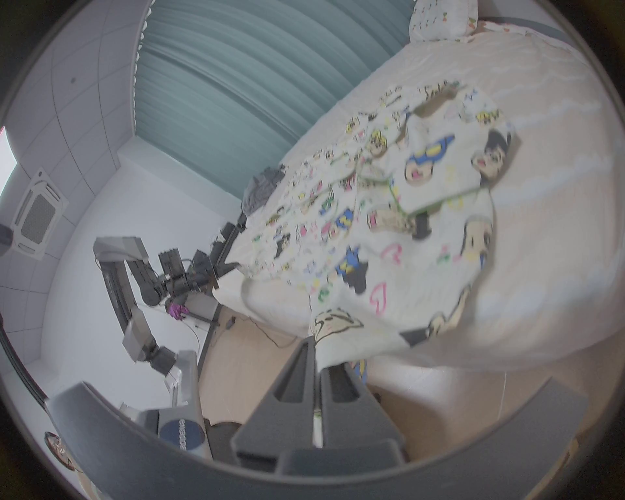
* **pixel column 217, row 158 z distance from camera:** 2.05 m
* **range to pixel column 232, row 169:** 2.21 m
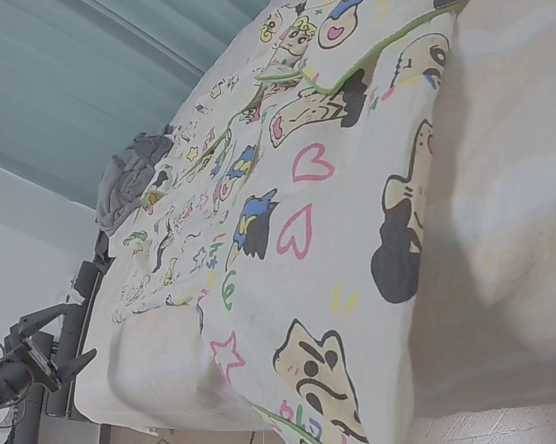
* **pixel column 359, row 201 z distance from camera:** 0.09 m
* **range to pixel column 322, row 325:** 0.09 m
